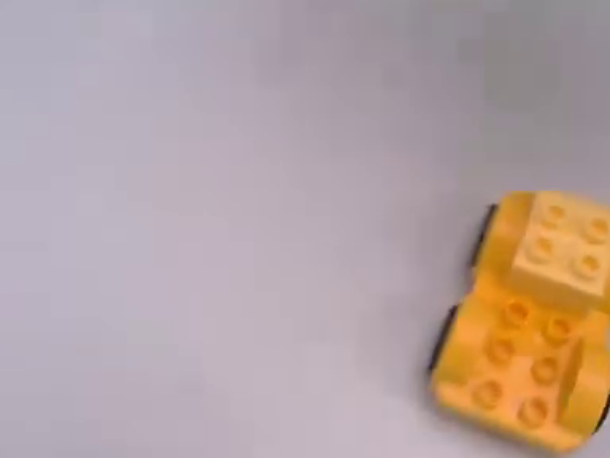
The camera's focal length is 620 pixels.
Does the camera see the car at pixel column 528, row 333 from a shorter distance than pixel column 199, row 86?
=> Yep
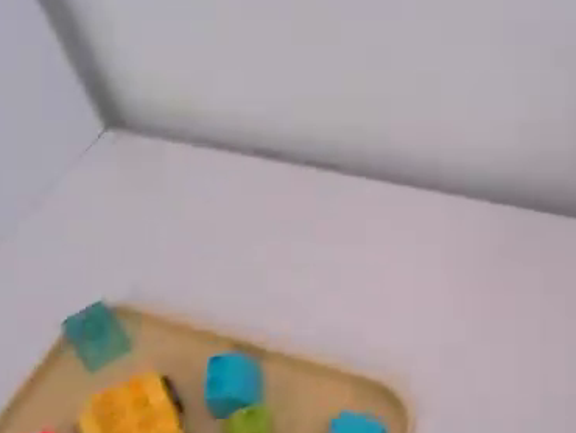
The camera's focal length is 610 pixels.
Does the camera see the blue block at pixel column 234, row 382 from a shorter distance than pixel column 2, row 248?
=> Yep
